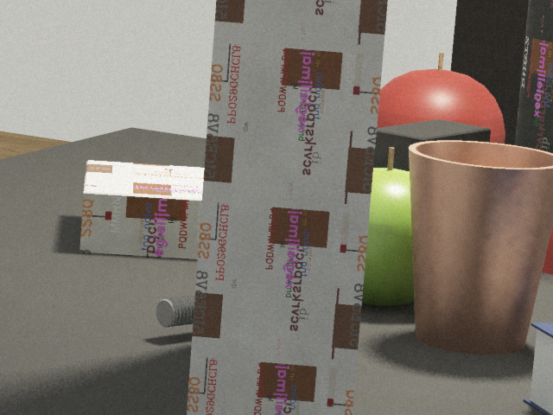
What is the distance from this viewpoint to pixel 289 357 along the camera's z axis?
74.5cm

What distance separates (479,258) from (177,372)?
0.14 m

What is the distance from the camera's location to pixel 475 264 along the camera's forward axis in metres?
0.95

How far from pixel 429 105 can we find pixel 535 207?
321 millimetres

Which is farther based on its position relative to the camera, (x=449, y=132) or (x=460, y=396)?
(x=449, y=132)

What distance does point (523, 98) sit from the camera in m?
1.14

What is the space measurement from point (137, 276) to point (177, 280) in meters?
0.02

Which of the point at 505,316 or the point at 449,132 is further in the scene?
the point at 449,132

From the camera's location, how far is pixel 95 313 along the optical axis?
0.98 meters

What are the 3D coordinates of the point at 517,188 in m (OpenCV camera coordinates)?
(0.099, -0.008, 0.942)

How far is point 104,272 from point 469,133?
22.6cm

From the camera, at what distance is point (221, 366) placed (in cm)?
74.6

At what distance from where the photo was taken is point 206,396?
748 mm

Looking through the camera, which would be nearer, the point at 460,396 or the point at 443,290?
the point at 460,396

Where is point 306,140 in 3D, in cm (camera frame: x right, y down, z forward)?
(0.9, -2.1, 73.1)

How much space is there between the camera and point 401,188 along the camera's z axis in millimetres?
1014

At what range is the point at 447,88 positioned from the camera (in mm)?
1271
